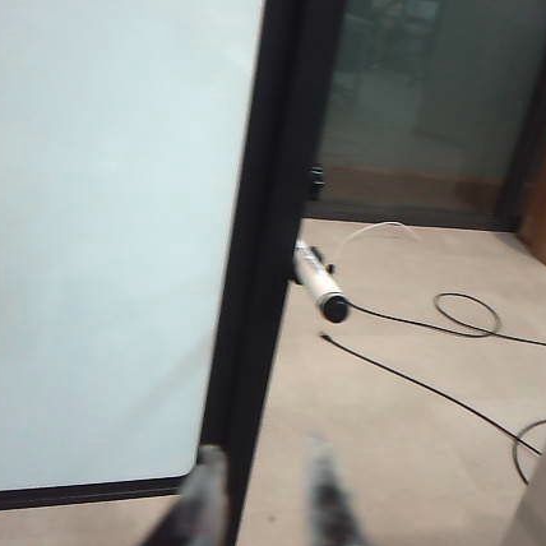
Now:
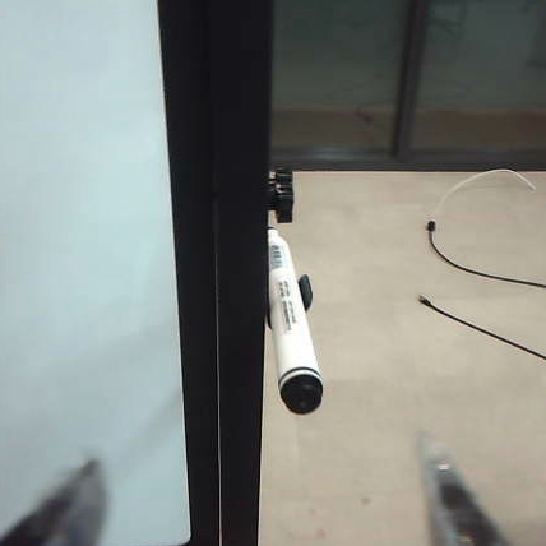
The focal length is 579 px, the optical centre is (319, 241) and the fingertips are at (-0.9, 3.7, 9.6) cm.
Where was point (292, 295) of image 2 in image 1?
[311, 256]
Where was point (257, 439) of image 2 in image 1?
[267, 372]
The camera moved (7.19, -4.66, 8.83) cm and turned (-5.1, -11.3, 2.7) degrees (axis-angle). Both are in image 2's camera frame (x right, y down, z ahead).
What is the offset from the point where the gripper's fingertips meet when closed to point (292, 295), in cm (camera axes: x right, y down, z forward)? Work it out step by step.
Same point in image 1: (311, 256)
Lens distortion: small
Without the rotation = (311, 256) rotated by (5.1, 11.3, -2.7) degrees = (426, 202)
Shift in x = 426 - 292 = 134 px
Pixels from centre = 426 - 319 = 107 px
Depth = (focal length * move right - pixels from centre * move ahead) / shift = (579 * 7.19 - 107 * 8.83) / 134 = (4163.01 - 944.81) / 134 = 3218.2 / 134 = 24.0 cm
Right of the camera = (x - centre x) * depth / focal length = (292 - 319) * 24.0 / 579 = -1.1 cm
Down from the camera = (y - centre y) * depth / focal length = (295 - 241) * 24.0 / 579 = 2.2 cm
From the fingertips = (right, down, depth) - fingertips = (-1.1, 2.2, 24.0) - (-0.9, 3.7, 9.6) = (-0.2, -1.5, 14.4) cm
Would the fingertips close on that exact spot? no
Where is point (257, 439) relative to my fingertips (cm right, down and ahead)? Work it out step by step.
Same point in image 1: (267, 372)
Lens distortion: small
Without the rotation = (267, 372) rotated by (5.1, 11.3, -2.7) degrees = (386, 318)
Shift in x = 386 - 257 = 129 px
Pixels from centre = 386 - 319 = 67 px
Depth = (focal length * move right - pixels from centre * move ahead) / shift = (579 * 7.19 - 67 * 8.83) / 129 = (4163.01 - 591.61) / 129 = 3571.4 / 129 = 27.7 cm
Right of the camera = (x - centre x) * depth / focal length = (257 - 319) * 27.7 / 579 = -3.0 cm
Down from the camera = (y - centre y) * depth / focal length = (439 - 241) * 27.7 / 579 = 9.5 cm
From the fingertips = (right, down, depth) - fingertips = (-3.0, 9.5, 27.7) - (-0.9, 3.7, 9.6) = (-2.1, 5.8, 18.1) cm
Would the fingertips close on that exact spot? no
